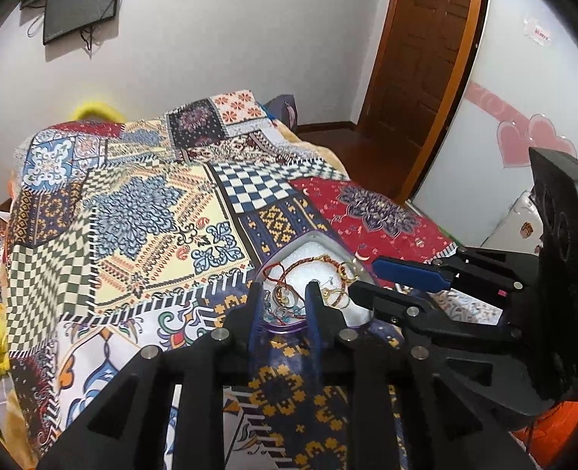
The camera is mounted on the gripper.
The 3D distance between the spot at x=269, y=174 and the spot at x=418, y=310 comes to 10.6 inches.
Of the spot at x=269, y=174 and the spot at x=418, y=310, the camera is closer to the spot at x=418, y=310.
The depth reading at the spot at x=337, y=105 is 71.3 inches.
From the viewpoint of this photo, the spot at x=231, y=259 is 8.9 inches away.
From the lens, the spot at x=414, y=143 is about 61.3 inches away.
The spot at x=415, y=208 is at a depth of 46.5 inches.
